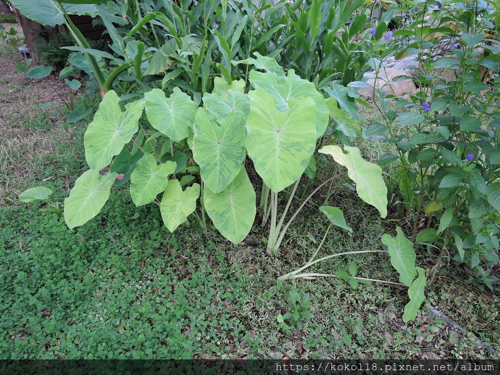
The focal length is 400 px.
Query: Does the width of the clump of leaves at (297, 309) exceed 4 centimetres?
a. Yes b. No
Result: a
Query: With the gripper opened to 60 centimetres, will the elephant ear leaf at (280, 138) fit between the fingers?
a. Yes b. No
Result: a
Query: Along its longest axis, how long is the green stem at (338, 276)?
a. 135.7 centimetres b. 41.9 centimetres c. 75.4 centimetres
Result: b
